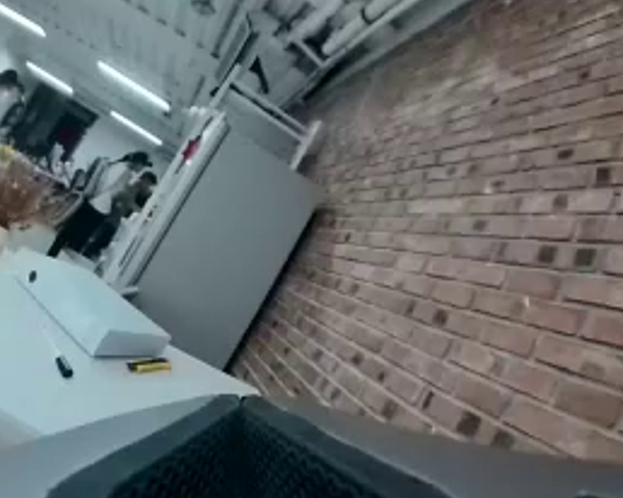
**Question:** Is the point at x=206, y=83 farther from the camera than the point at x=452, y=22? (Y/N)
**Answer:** Y.

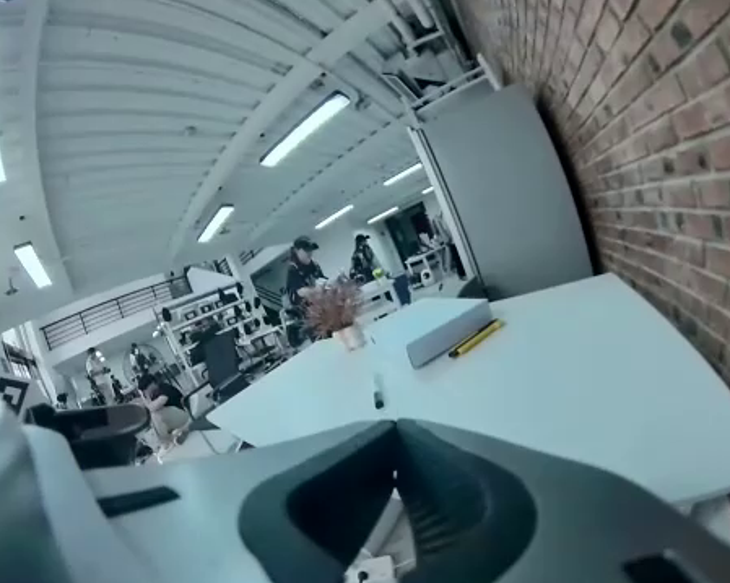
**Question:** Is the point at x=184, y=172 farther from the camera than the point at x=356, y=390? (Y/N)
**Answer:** Y.

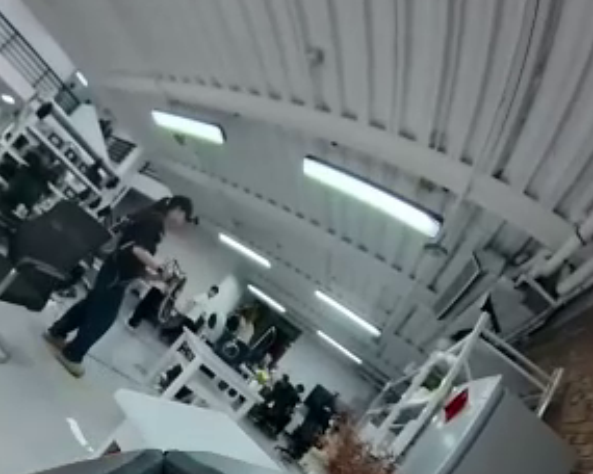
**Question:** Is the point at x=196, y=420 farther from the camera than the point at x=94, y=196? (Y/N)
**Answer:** N.

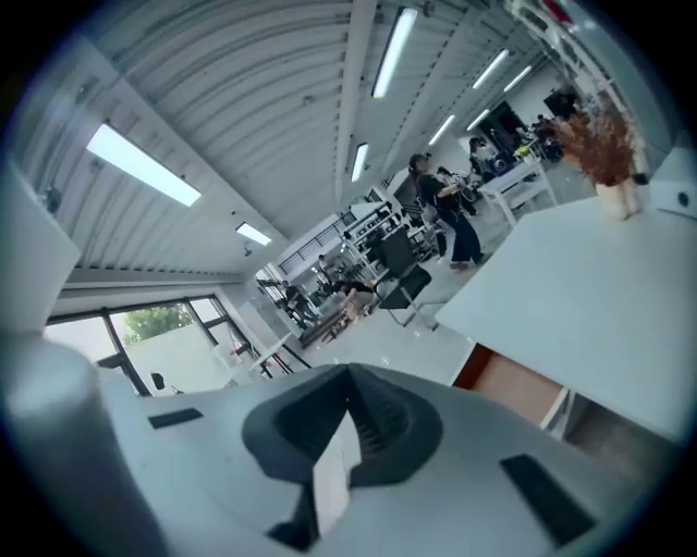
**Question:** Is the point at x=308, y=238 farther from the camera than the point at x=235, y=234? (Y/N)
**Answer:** Y.

